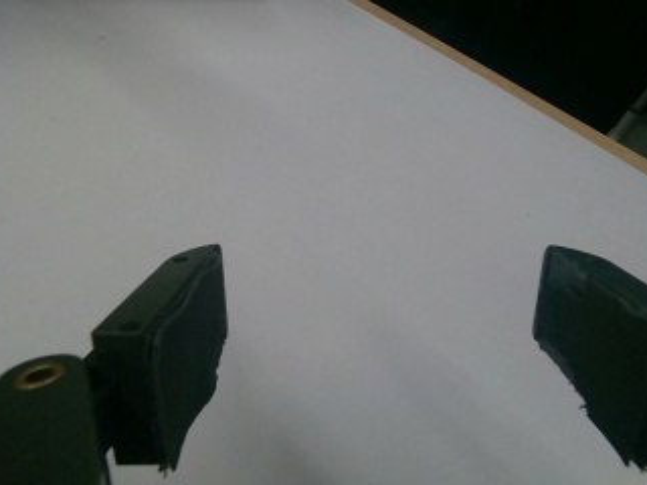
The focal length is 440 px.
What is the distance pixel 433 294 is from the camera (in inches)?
7.79

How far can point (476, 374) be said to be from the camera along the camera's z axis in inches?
6.76

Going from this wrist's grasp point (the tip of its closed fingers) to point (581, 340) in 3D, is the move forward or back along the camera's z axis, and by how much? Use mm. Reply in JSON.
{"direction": "back", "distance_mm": 31}

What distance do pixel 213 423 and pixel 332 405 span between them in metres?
0.039

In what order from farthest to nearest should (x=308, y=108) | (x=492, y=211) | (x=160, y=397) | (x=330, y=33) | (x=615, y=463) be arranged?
1. (x=330, y=33)
2. (x=308, y=108)
3. (x=492, y=211)
4. (x=615, y=463)
5. (x=160, y=397)

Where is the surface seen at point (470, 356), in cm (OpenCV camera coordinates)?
(6.0, 4.7, 17.7)

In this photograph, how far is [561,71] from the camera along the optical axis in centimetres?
150.3

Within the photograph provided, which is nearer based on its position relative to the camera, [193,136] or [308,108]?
[193,136]

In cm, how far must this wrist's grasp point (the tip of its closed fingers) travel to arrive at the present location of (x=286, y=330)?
6.7

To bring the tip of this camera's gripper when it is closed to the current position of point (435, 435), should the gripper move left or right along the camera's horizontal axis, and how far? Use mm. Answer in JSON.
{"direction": "right", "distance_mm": 25}

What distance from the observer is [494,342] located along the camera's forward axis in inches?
7.31

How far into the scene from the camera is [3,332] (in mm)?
142

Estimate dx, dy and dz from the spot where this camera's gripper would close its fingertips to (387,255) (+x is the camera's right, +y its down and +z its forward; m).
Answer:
(0.017, 0.000, 0.097)

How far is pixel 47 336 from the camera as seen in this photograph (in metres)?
0.145

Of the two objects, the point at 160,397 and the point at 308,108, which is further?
the point at 308,108

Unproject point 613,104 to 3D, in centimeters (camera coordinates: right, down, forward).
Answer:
(98.1, -46.8, 143.2)

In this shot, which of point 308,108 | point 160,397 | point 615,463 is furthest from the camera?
point 308,108

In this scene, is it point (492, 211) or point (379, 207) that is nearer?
point (379, 207)

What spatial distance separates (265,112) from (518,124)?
0.716 feet

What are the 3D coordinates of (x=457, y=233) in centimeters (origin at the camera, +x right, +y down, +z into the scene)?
(7.3, -0.5, 23.4)

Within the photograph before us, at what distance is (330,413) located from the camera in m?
0.148

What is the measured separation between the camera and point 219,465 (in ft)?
0.423

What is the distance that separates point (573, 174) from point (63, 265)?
1.071 ft

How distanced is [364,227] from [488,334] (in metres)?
0.076

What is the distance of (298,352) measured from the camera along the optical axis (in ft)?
0.529

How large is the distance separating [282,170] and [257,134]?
35 millimetres

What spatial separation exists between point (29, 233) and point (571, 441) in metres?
0.220
